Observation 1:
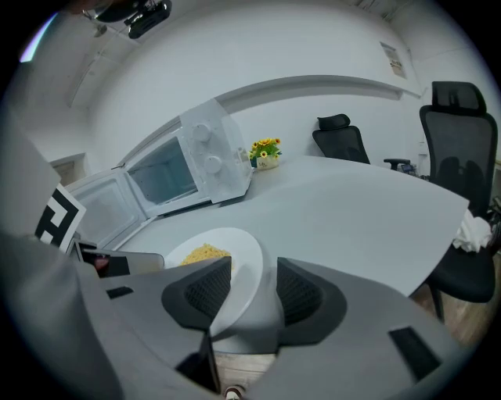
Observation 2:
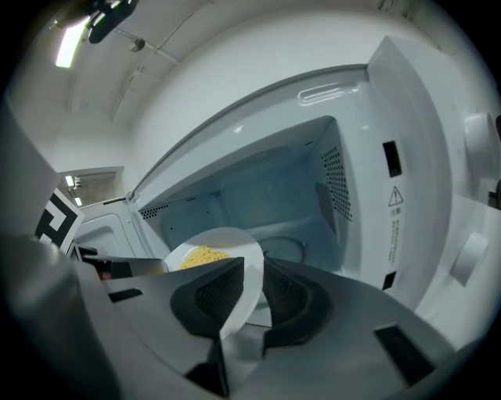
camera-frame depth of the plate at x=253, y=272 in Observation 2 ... 10.8cm.
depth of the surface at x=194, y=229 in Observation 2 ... 29.0cm.
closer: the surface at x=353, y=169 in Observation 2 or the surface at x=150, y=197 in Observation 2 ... The surface at x=353, y=169 in Observation 2.
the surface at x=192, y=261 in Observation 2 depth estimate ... 14.0cm.
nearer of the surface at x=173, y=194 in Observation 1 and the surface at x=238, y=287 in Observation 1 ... The surface at x=238, y=287 in Observation 1.
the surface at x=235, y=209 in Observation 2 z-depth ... 41.5cm.
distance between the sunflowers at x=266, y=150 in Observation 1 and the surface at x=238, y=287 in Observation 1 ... 62.9cm.
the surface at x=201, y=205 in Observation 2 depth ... 33.3cm.
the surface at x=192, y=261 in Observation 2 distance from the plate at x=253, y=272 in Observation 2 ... 8.8cm.
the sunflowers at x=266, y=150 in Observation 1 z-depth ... 61.1cm.
